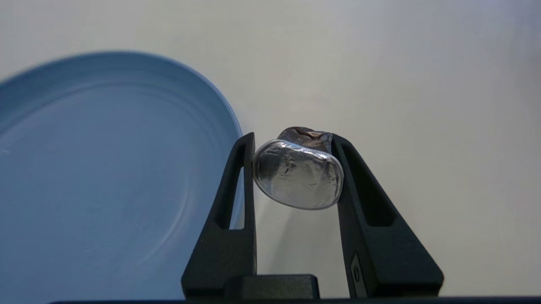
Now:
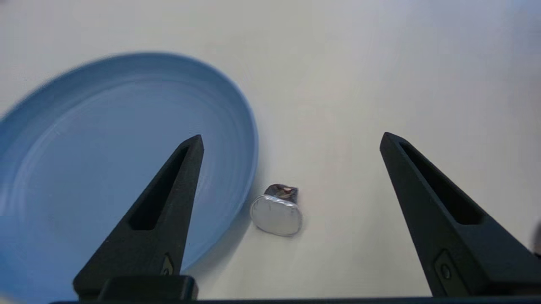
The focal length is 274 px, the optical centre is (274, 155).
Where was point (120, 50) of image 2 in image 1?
[78, 50]
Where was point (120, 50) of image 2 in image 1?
[78, 51]
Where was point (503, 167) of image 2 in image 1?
[522, 160]
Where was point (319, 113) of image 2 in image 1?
[314, 112]
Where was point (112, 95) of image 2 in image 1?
[71, 105]
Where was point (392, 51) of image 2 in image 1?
[389, 37]
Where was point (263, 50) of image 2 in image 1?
[246, 43]
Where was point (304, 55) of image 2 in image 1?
[291, 46]
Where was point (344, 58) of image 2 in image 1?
[336, 47]
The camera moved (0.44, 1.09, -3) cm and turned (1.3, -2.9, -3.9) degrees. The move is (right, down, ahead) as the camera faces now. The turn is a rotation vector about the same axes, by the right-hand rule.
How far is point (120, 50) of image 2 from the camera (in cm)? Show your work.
In image 1: (78, 50)
Lens distortion: small
Without the rotation = (78, 50) rotated by (-1.3, 2.9, 3.9) degrees = (107, 48)
Parallax in x = 107 - 120 = -13 px
Pixels from centre = 107 - 274 = -167 px
Depth = (focal length * move right - pixels from centre * move ahead) / parallax = (274 * 0.44 - (-167) * (-3)) / (-13) = (120.56 - 501) / (-13) = -380.44 / (-13) = 29.3 cm
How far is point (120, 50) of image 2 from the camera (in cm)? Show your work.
In image 1: (78, 51)
Lens distortion: small
Without the rotation = (78, 51) rotated by (-1.3, 2.9, 3.9) degrees = (107, 49)
Parallax in x = 107 - 120 = -13 px
Pixels from centre = 107 - 274 = -167 px
Depth = (focal length * move right - pixels from centre * move ahead) / parallax = (274 * 0.44 - (-167) * (-3)) / (-13) = (120.56 - 501) / (-13) = -380.44 / (-13) = 29.3 cm
